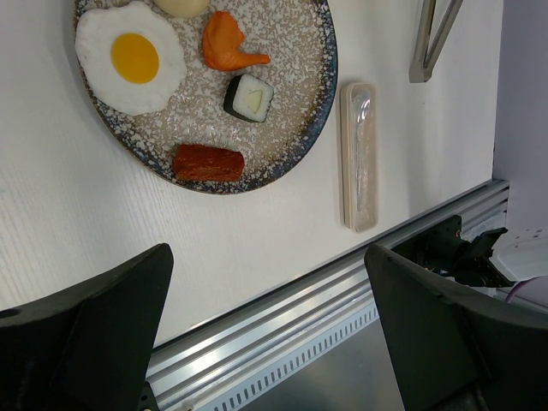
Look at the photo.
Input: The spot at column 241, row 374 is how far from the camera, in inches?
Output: ~17.3 in
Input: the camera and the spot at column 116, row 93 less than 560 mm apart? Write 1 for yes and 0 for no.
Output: 1
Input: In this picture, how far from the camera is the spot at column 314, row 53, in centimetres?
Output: ~38.8 cm
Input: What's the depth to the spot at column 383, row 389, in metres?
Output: ~0.648 m
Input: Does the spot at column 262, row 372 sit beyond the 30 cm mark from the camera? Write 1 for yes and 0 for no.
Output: 1
